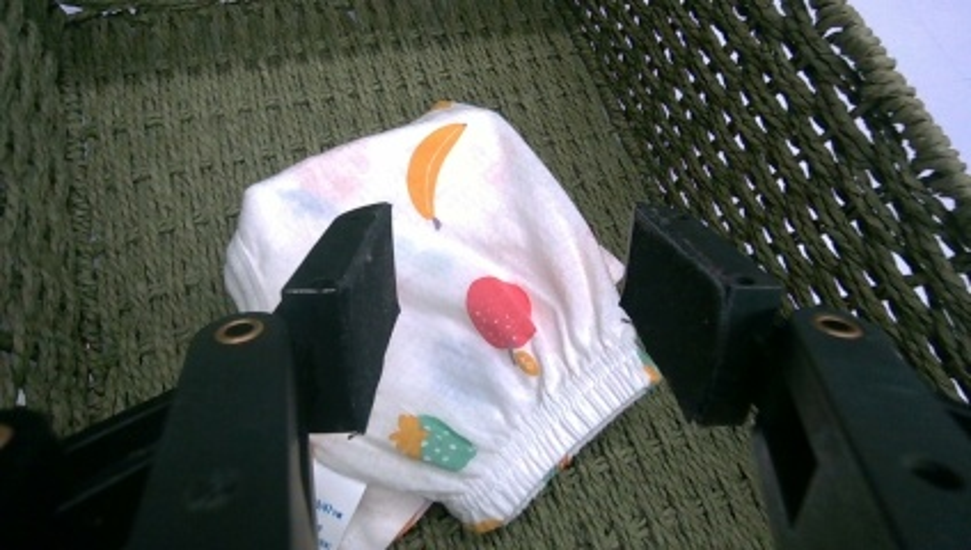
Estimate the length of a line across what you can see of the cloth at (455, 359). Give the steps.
True span ≈ 15.0 cm
Edge pixels: (371, 135), (514, 517)
Span in the image = √((514 - 371)² + (517 - 135)²) = 408 px
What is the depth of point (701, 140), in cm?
20.7
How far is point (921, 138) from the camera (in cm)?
13.2
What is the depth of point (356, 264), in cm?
8.6
